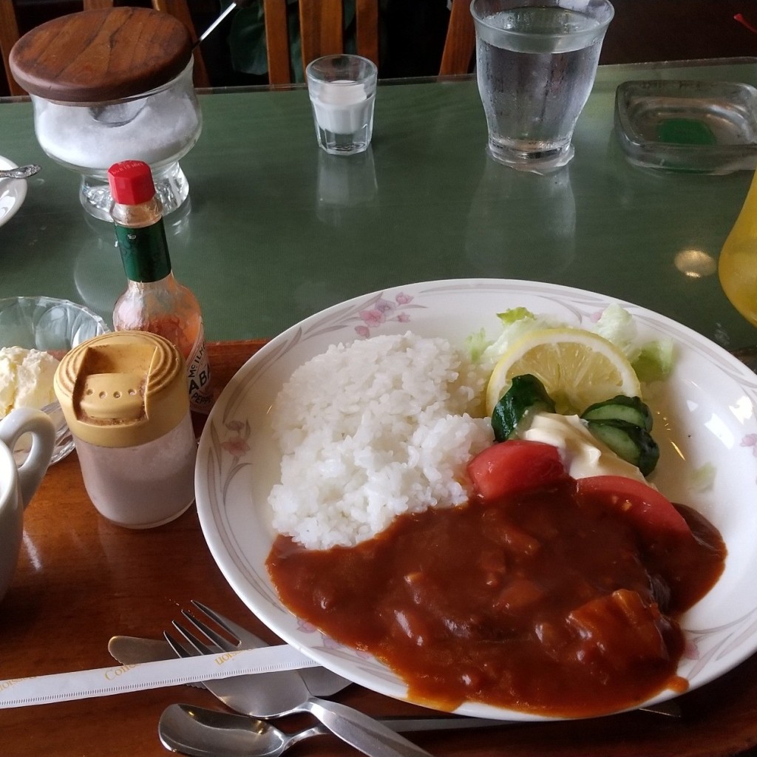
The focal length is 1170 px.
Question: For a two-finger grasp, how wide is the glass sugar jar (inches)?
Answer: roughly 4.0 inches

Question: open gripper how much for the salt shaker (inches)?
Answer: roughly 2.0 inches

Question: Check the length of the salt shaker. Use inches.
Answer: roughly 3.3 inches

Question: Which one's longer overall, the wooden jar lid or the lemon slice at pixel (566, 368)?
Answer: the wooden jar lid

Question: What is the real-world size of the tabasco bottle at pixel (155, 276) at its longest (inches)?
Answer: roughly 4.7 inches

